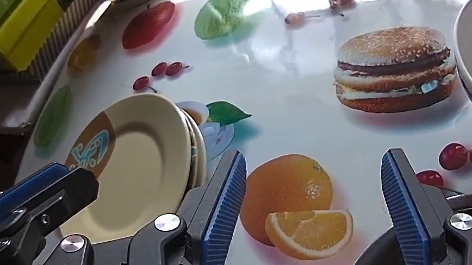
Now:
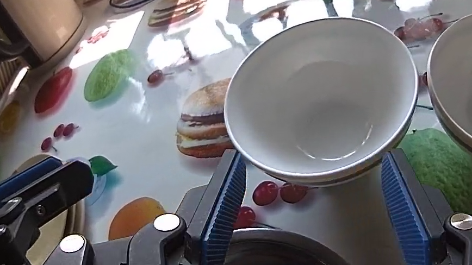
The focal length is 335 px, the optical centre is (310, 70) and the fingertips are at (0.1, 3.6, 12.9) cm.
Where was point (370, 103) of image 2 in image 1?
out of view
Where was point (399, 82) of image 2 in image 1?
out of view
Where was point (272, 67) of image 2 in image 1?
out of view
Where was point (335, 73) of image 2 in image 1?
out of view
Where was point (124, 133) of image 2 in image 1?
[254, 77]
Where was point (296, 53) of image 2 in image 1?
out of view
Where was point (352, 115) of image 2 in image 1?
out of view
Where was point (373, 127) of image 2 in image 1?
out of view
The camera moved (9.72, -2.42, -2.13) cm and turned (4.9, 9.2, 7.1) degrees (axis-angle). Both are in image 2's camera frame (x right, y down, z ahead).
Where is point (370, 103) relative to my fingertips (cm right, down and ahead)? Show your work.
Same point in image 1: out of view, so can't triangulate
Estimated depth ≈ 20.6 cm
Right of the camera = (x - centre x) × depth / focal length = (370 - 310) × 20.6 / 335 = 3.7 cm
Down from the camera = (y - centre y) × depth / focal length = (103 - 70) × 20.6 / 335 = 2.0 cm
Offset = (right, down, depth) - fingertips = (3.7, 2.0, 20.6) - (0.1, 3.6, 12.9) = (3.6, -1.6, 7.7) cm
Between the fingers? no
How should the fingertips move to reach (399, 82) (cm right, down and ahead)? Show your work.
Same point in image 1: out of view, so can't triangulate
Estimated depth ≈ 18.3 cm
Right of the camera = (x - centre x) × depth / focal length = (399 - 310) × 18.3 / 335 = 4.9 cm
Down from the camera = (y - centre y) × depth / focal length = (82 - 70) × 18.3 / 335 = 0.7 cm
Offset = (right, down, depth) - fingertips = (4.9, 0.7, 18.3) - (0.1, 3.6, 12.9) = (4.8, -2.9, 5.4) cm
Between the fingers? no
